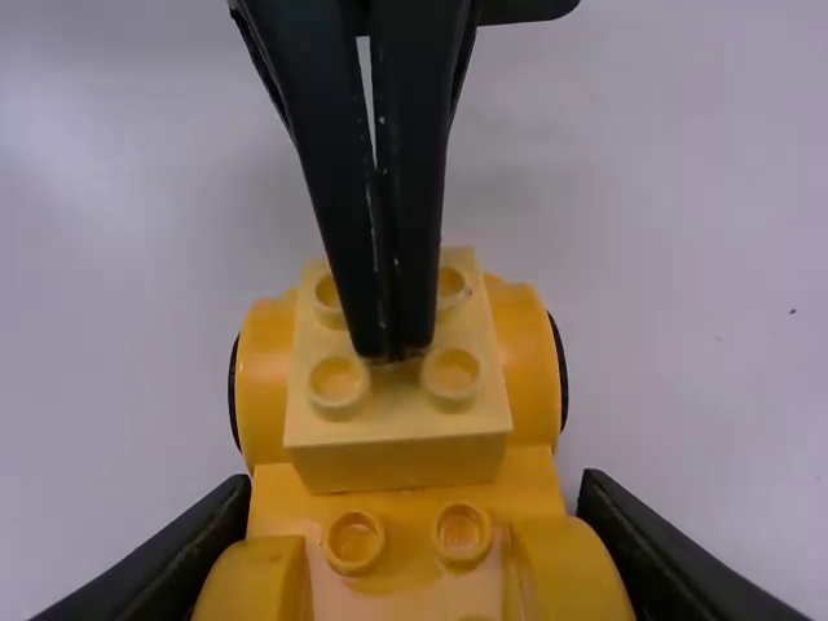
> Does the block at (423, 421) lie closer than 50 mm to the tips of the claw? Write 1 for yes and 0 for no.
1
